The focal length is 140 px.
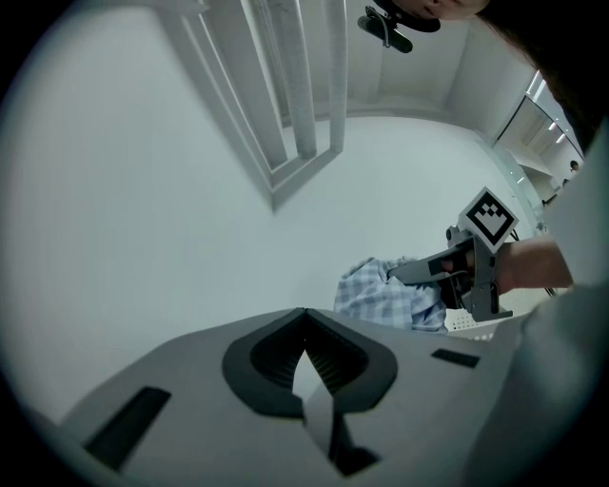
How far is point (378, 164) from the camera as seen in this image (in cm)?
82.1

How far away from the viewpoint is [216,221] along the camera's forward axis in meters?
0.297

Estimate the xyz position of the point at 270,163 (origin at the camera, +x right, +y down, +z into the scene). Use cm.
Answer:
(-24.0, -56.3, 93.2)

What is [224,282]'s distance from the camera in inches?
11.01

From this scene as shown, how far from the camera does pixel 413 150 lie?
83.0 centimetres

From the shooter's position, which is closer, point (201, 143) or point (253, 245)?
point (201, 143)

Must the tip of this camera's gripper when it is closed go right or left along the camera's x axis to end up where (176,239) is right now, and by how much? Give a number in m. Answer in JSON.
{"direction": "left", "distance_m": 0.210}

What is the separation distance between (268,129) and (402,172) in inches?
34.68

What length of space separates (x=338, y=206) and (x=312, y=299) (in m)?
0.491

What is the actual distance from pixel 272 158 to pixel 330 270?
83.3cm

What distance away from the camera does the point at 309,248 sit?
0.701m

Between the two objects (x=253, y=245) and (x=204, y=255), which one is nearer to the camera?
(x=204, y=255)

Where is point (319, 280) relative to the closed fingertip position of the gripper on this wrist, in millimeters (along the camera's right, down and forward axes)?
(59, 121, 534)

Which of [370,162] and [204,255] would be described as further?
[370,162]

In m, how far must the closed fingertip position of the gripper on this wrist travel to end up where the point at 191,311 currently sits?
0.205

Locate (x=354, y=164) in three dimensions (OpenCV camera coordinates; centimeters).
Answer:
(32.7, -51.2, 84.5)

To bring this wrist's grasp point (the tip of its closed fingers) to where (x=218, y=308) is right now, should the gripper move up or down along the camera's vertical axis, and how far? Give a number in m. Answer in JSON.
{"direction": "down", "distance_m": 0.076}

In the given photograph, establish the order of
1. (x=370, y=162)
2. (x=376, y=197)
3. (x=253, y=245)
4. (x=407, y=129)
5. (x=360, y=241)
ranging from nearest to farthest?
(x=253, y=245) < (x=360, y=241) < (x=376, y=197) < (x=370, y=162) < (x=407, y=129)

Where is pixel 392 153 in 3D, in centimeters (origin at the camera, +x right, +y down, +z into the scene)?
(63.1, -63.7, 84.0)

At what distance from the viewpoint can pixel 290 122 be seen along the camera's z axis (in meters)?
1.334

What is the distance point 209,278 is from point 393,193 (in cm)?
92.1

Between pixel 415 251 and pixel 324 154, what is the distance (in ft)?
2.733

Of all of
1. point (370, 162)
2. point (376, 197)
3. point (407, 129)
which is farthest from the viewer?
point (407, 129)

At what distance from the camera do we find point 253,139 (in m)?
0.653

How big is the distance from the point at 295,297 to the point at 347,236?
385 mm

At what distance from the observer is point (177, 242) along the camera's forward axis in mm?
184

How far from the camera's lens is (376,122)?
0.996 m
